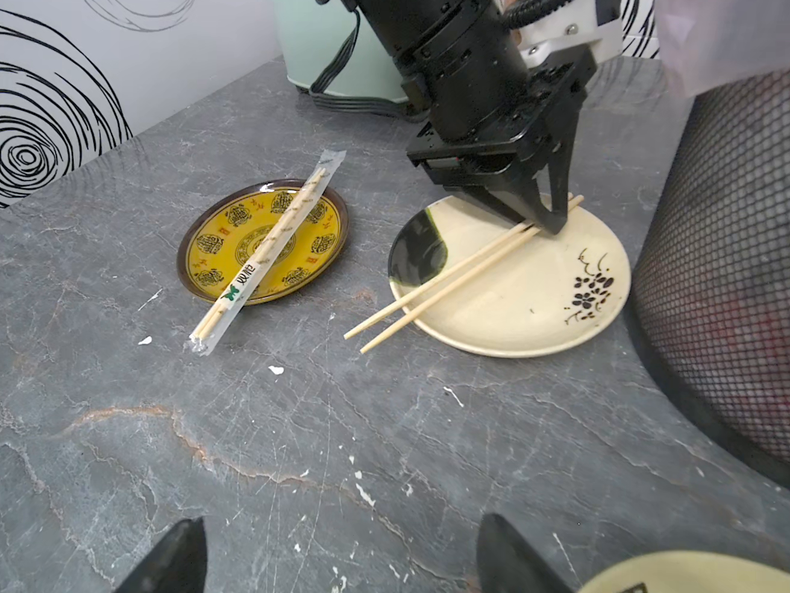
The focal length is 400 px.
Input: what sideways move puts the gripper in line with the yellow plate at <205, 244>?
A) right: 12.6 cm B) left: 12.6 cm
Output: B
Input: Can you tell me the distance from the gripper's fingers to the unopened sleeve at <267, 256>?
A) 16.6 cm B) 24.4 cm
Output: B
Input: Forward gap along the approach axis between gripper tips and the yellow plate at <205, 244>?
A) 28.9 cm B) 17.2 cm C) 10.2 cm
Output: A
